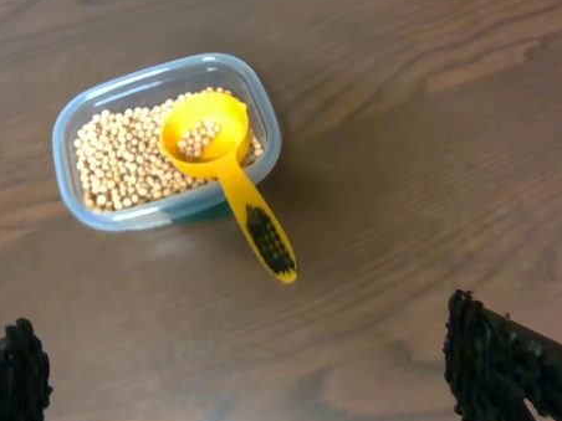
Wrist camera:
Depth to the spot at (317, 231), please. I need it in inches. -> 13.1
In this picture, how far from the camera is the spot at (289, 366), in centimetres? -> 29.4
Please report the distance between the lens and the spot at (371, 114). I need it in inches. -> 14.6
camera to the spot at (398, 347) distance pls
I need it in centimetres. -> 30.2
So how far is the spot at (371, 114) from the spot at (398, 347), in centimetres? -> 19.6
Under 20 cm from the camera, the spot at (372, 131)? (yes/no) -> no
